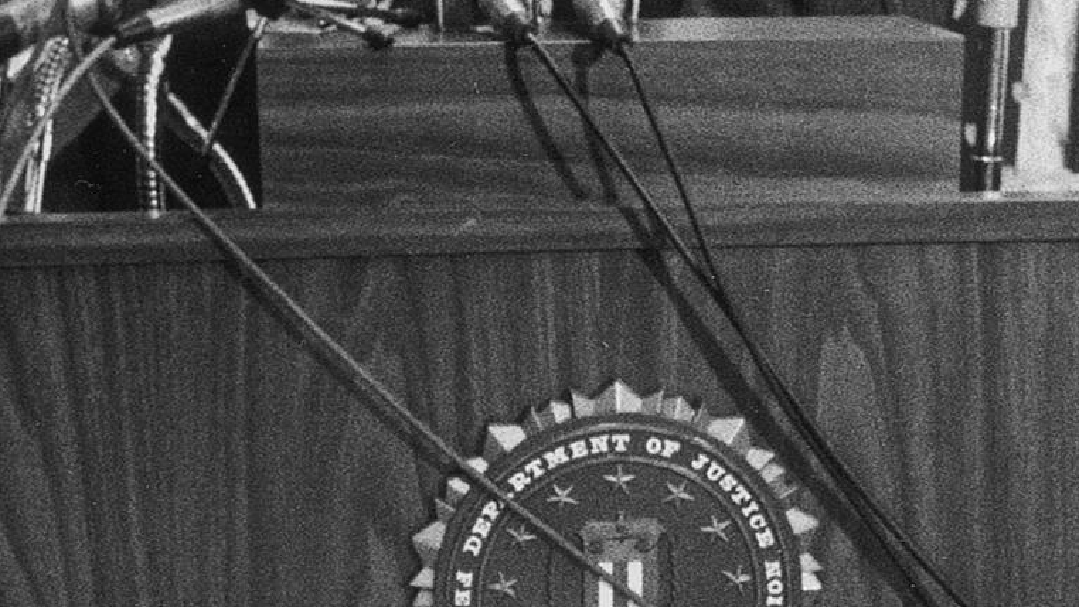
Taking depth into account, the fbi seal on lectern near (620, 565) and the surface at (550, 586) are 0.04m apart.
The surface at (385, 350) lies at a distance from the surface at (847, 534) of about 0.29m.
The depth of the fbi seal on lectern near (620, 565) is 2.16m.
